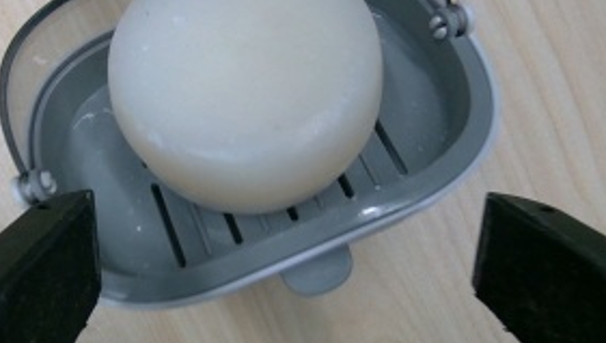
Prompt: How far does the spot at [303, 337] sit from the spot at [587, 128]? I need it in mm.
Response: 139mm

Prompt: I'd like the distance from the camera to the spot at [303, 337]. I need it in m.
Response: 0.179m

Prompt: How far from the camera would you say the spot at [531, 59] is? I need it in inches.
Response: 7.6in

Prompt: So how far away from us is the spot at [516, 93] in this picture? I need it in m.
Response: 0.193m

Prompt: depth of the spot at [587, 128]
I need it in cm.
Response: 20.0cm

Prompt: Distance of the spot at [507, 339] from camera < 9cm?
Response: nope

